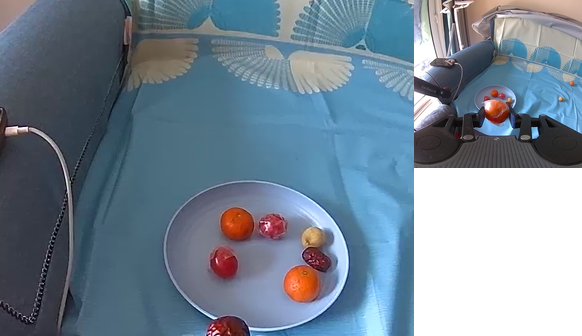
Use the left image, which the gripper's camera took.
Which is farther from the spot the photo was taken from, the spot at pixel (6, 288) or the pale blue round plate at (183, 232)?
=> pale blue round plate at (183, 232)
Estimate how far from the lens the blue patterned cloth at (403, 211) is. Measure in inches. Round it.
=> 19
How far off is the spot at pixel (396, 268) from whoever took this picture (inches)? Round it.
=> 16
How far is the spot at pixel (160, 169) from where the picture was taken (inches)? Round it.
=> 21
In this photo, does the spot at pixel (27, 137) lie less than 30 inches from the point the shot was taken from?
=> yes
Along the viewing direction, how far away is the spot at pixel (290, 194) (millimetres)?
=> 485
